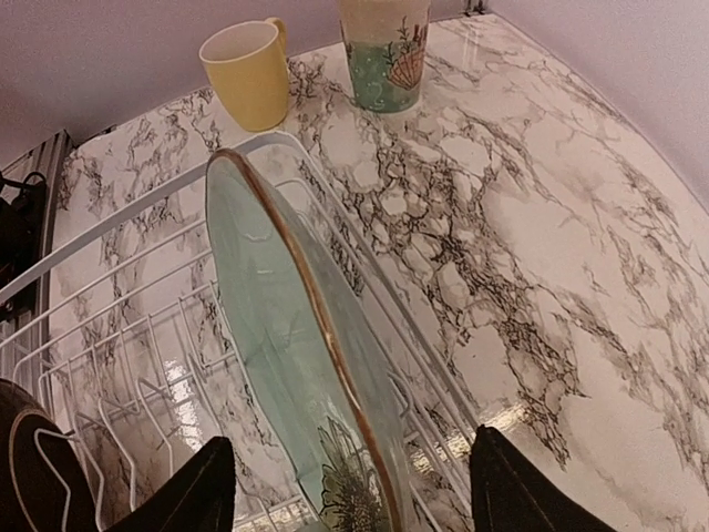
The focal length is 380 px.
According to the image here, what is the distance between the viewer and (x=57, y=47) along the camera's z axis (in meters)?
0.36

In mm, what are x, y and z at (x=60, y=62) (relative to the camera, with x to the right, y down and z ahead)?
(-398, -280, 377)

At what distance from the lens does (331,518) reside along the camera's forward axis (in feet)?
0.57

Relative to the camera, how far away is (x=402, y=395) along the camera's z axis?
0.835 feet

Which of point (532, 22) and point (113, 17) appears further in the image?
point (532, 22)

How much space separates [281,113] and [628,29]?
43.9cm

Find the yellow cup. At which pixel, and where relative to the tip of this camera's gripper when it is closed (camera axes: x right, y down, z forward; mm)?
(249, 72), offset (-89, -227, 221)

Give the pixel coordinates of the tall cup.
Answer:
[384,50]

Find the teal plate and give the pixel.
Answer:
[290, 321]

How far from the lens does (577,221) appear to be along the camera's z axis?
0.31m

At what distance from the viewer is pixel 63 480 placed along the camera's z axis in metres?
0.17

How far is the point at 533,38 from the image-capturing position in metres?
0.46

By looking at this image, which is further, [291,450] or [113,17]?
[113,17]

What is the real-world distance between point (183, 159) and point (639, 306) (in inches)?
18.81

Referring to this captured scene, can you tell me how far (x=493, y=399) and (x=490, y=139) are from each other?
10.09 inches

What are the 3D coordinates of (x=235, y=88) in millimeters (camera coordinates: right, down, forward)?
(-106, -168, 330)

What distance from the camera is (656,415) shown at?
0.22 meters

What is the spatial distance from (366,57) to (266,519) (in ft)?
1.29

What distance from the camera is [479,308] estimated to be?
0.913 ft
